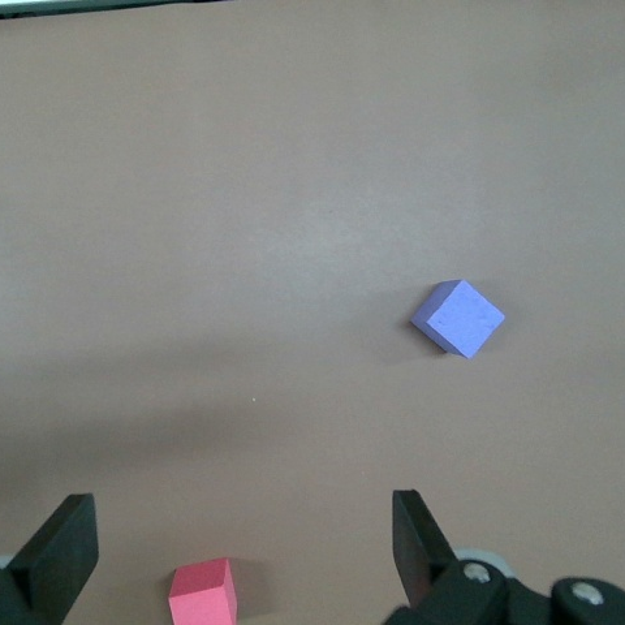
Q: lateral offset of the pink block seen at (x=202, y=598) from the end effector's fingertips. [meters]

Left: 0.066 meters.

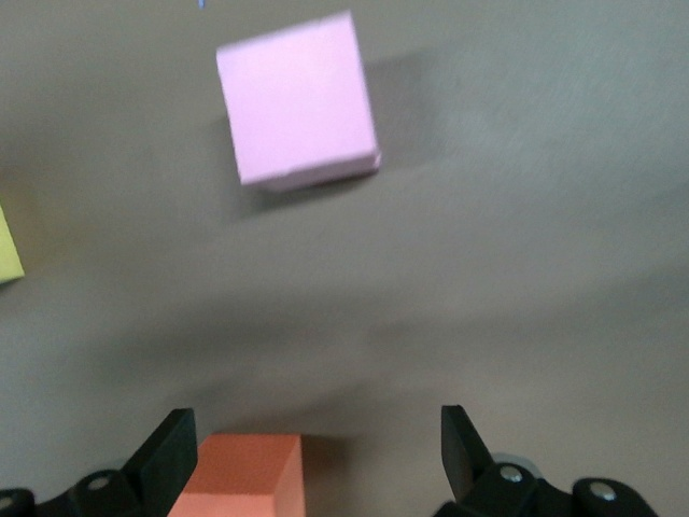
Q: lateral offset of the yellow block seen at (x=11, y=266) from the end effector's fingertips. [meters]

Left: 0.207 meters.

